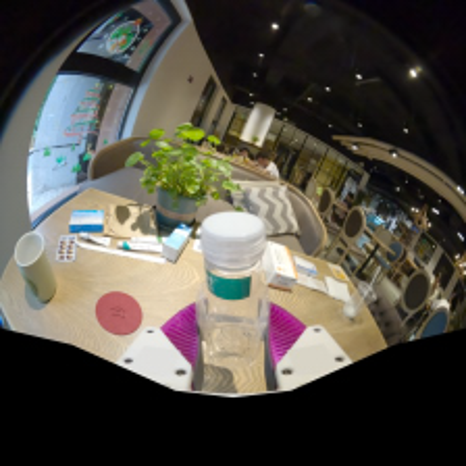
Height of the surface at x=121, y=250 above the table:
0 millimeters
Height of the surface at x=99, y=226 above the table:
20 millimeters
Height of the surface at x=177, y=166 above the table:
184 millimeters
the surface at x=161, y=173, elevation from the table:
156 millimeters
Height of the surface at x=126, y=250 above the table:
0 millimeters
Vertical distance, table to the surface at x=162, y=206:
65 millimeters
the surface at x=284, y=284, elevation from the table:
18 millimeters
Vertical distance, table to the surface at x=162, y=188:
119 millimeters
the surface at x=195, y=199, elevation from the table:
113 millimeters
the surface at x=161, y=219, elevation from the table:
28 millimeters
